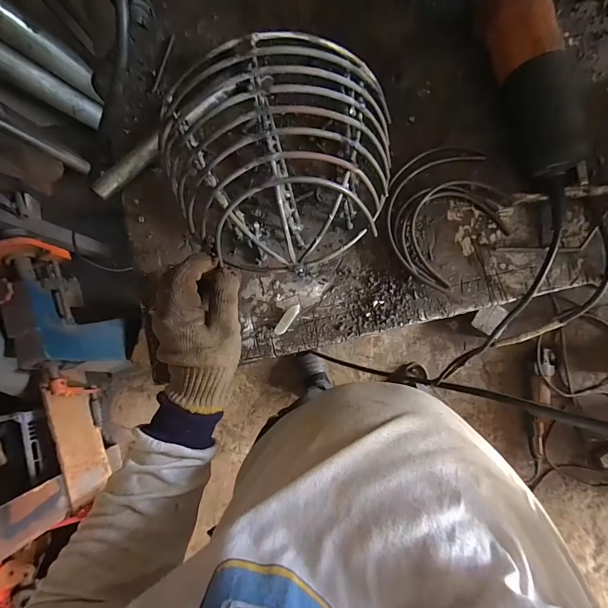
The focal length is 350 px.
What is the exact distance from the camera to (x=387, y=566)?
0.207m

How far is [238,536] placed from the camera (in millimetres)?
215

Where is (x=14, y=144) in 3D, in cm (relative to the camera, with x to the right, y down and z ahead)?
(-71.9, -39.7, 86.1)

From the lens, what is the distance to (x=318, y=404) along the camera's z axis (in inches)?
13.86

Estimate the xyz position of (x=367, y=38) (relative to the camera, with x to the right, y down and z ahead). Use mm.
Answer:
(77, -322, 422)

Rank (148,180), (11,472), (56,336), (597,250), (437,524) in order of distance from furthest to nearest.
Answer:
(11,472), (56,336), (148,180), (597,250), (437,524)

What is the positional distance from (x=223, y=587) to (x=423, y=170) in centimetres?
41.8

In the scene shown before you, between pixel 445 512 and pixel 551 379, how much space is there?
1.166 meters

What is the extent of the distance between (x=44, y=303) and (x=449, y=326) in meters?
1.275

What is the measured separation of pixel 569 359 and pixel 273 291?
130.5 cm

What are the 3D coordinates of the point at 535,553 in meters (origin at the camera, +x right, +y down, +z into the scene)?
(0.166, 0.179, 0.250)

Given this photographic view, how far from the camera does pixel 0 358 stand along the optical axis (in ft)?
3.166

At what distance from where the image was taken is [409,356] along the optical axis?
1234 mm

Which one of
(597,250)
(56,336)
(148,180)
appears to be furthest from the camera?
(56,336)

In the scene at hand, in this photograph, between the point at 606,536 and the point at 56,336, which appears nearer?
the point at 56,336

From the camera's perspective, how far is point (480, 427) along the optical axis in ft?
3.902

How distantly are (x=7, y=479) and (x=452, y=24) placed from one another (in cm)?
177.2

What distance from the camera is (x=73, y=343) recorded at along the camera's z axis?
102.1 centimetres

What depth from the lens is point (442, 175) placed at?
40.4cm

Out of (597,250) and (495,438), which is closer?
(597,250)

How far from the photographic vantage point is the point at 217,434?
128.4 cm

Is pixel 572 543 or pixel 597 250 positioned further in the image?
pixel 572 543

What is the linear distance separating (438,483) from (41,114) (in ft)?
4.678
